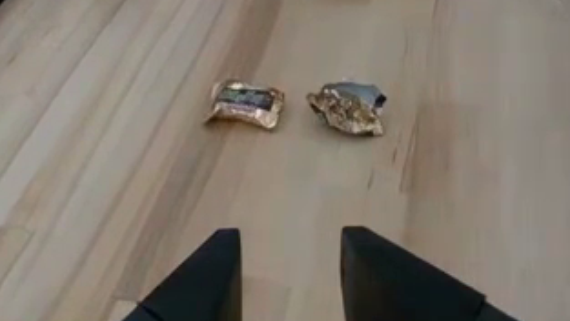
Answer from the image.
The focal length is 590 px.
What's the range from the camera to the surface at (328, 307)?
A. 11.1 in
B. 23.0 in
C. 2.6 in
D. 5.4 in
A
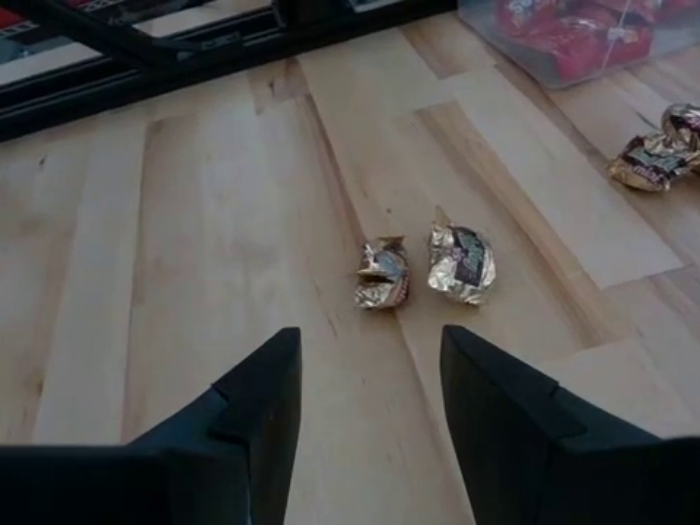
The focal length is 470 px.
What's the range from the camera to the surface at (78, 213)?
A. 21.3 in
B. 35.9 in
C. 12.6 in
C
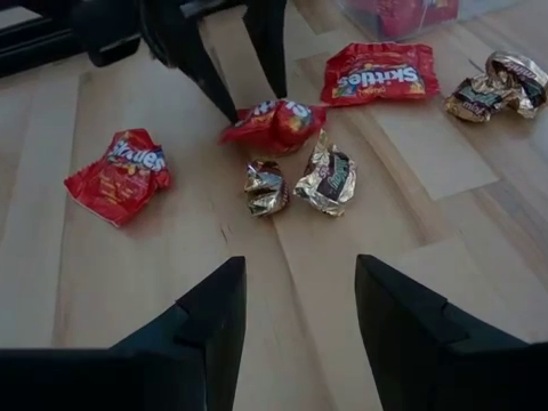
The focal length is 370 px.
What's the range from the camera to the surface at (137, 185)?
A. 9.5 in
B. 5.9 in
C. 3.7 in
A
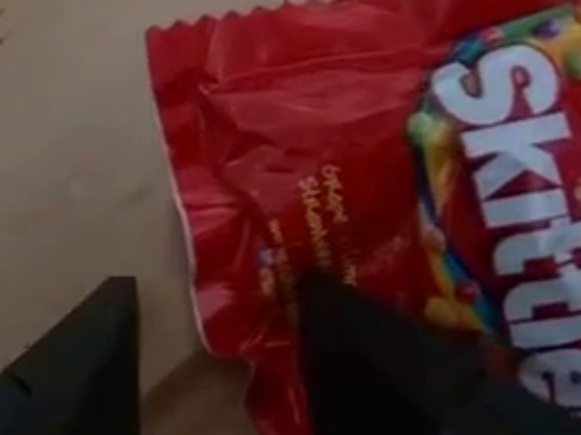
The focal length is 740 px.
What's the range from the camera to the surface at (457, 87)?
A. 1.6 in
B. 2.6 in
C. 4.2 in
C
